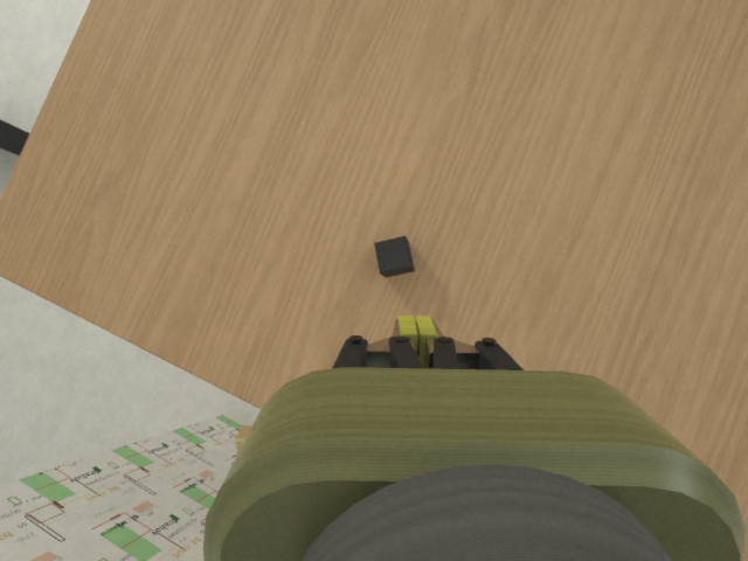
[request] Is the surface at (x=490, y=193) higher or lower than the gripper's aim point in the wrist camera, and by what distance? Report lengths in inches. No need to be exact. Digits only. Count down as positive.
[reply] -2
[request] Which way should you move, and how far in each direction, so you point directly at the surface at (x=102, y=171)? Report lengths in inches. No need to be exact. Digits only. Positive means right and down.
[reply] [-13, -3]
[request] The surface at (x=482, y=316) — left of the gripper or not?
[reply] Nope.
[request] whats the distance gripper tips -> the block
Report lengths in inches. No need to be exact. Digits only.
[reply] 7
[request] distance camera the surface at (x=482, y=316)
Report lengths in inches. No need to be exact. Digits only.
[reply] 14
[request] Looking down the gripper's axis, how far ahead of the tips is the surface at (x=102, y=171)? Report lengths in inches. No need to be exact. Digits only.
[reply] 12
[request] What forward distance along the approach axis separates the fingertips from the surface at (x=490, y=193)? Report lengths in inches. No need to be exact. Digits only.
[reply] 8
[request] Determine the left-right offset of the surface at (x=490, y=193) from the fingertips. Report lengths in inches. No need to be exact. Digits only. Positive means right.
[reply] 3
